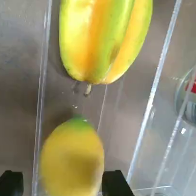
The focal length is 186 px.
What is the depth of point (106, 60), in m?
0.131
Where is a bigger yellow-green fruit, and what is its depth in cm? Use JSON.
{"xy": [105, 38], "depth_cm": 12.4}
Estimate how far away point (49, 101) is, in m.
0.195
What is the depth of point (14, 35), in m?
0.163
